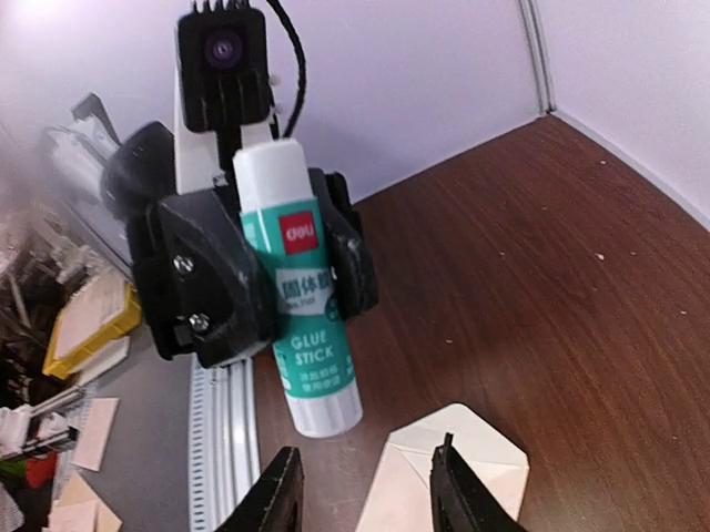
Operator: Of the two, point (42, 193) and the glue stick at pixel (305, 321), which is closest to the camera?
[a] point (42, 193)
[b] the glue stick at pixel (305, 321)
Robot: [b] the glue stick at pixel (305, 321)
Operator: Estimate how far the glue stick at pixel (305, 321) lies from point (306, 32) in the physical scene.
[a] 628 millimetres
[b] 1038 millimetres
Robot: [a] 628 millimetres
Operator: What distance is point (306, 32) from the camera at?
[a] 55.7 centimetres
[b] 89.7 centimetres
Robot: [a] 55.7 centimetres
